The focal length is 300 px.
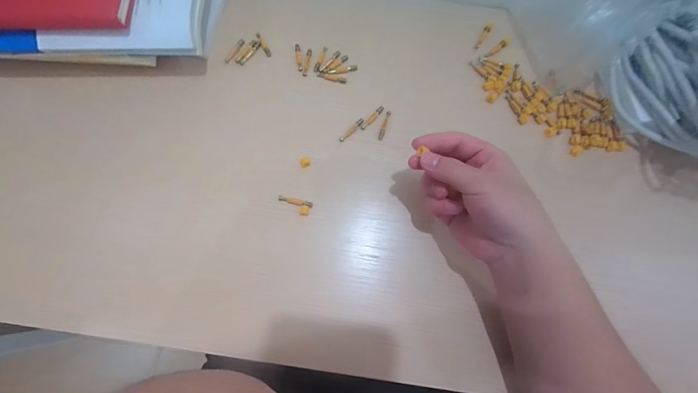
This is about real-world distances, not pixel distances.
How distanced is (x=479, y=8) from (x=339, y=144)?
286 mm

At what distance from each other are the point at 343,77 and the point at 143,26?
235mm

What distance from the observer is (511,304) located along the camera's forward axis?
10.36 inches

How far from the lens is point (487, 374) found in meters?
0.307

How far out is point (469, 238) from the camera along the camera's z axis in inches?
11.04

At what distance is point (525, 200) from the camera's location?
0.246 meters

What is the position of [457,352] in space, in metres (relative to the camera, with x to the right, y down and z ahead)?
(0.112, 0.161, 0.310)

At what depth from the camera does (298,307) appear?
33.2 centimetres

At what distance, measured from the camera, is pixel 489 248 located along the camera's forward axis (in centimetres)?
26.5

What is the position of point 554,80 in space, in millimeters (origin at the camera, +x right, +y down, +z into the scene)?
(271, -153, 397)

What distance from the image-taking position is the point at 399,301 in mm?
326

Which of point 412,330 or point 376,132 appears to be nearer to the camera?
point 412,330

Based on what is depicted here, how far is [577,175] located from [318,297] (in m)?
0.346

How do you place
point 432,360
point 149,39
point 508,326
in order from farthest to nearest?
point 149,39
point 432,360
point 508,326

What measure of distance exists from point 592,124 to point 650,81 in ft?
0.225

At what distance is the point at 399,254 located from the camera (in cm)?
34.0

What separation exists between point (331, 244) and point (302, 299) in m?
0.069

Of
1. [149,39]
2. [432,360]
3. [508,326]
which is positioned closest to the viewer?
[508,326]

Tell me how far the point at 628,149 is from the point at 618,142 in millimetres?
16

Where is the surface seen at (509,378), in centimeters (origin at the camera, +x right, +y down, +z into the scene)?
(15.9, 18.0, 29.8)

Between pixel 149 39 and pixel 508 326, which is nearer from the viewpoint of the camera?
pixel 508 326

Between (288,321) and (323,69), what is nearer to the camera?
(288,321)

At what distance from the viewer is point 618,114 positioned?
385 mm
